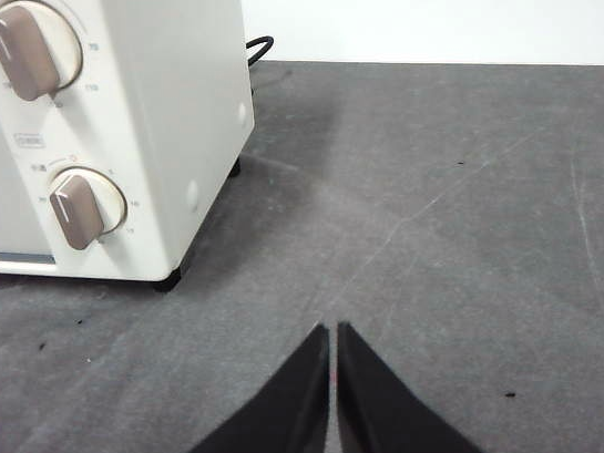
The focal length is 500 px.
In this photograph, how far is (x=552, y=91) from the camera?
57.1cm

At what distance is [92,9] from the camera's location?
19.8 centimetres

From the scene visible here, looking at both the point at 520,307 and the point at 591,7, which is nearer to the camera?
the point at 520,307

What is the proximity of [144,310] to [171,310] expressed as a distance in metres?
0.016

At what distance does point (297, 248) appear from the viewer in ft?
1.127

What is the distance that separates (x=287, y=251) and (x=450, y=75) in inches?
16.05

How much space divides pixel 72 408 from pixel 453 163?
338 millimetres

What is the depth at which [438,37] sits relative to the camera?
2.108ft

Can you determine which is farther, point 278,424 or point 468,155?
point 468,155

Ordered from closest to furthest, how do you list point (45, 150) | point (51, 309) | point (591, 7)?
point (45, 150) < point (51, 309) < point (591, 7)

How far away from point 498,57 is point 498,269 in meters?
0.437

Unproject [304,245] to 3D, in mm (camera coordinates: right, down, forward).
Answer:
(2, 13, 347)

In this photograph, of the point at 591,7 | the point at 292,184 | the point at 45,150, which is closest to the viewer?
the point at 45,150

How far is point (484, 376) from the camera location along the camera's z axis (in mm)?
249

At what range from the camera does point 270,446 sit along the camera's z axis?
73 millimetres

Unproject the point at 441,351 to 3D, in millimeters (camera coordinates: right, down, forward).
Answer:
(74, 67, 264)

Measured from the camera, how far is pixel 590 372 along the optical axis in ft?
0.811

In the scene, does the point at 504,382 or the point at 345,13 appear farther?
the point at 345,13

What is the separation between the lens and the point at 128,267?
27.5 cm

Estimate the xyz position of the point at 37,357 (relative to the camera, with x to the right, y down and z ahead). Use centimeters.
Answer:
(-14.0, 6.9, 27.5)

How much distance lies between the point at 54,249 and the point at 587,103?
1.761ft

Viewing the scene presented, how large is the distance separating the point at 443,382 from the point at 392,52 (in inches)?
20.53

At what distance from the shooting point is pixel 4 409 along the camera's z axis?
0.817 ft
